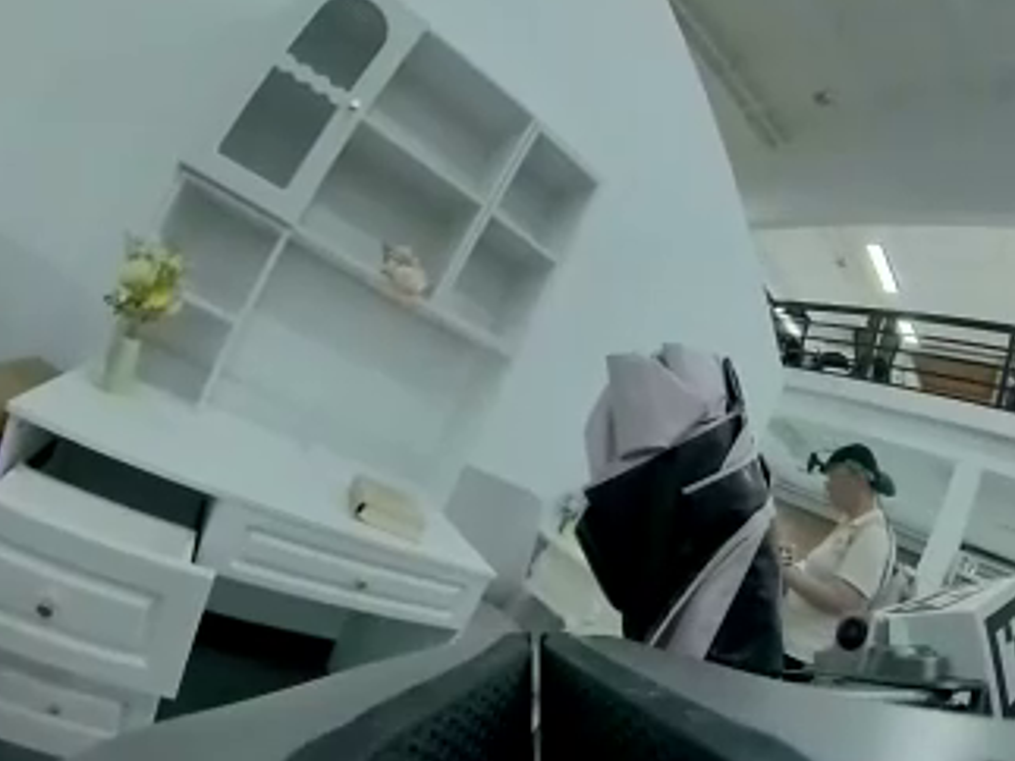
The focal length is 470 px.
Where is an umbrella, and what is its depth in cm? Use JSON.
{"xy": [680, 514], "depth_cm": 16.5}
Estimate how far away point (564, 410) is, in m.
1.926
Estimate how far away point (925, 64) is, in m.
3.128
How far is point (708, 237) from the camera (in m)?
2.181
